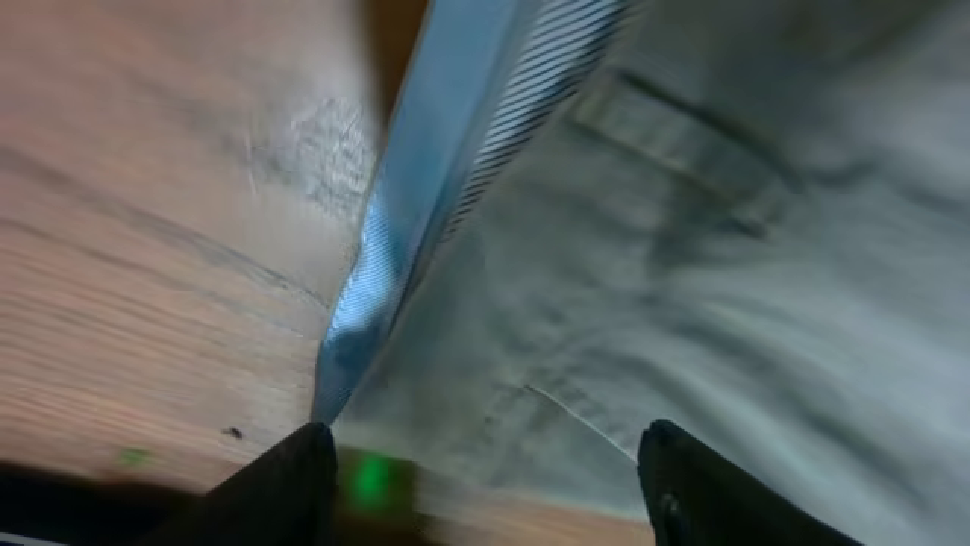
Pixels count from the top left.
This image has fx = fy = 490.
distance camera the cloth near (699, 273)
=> 5.1 inches
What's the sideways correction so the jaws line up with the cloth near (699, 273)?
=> right: 2.2 inches
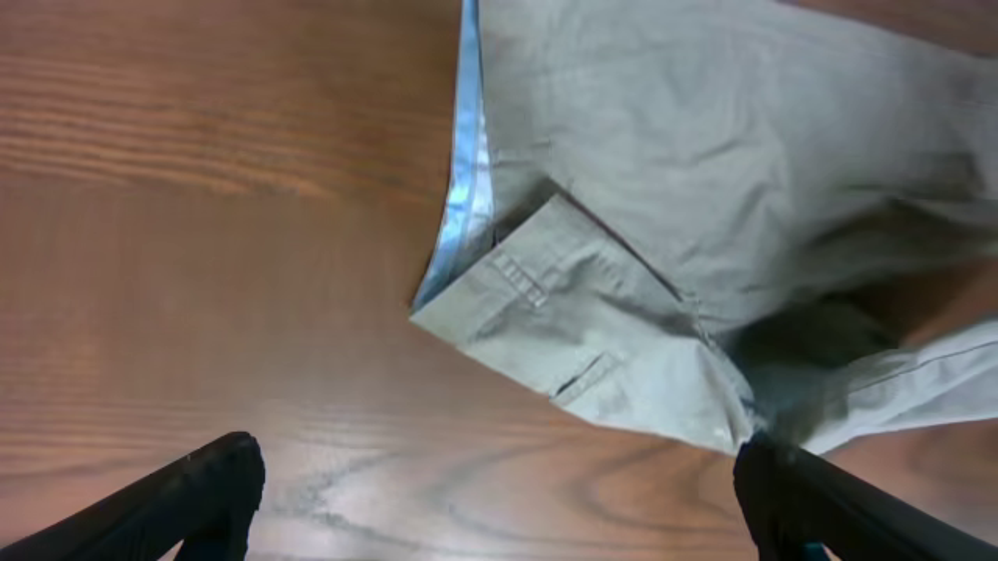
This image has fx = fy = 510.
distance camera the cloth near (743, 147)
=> 17.7 inches
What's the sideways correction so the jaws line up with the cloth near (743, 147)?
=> right: 8.5 inches
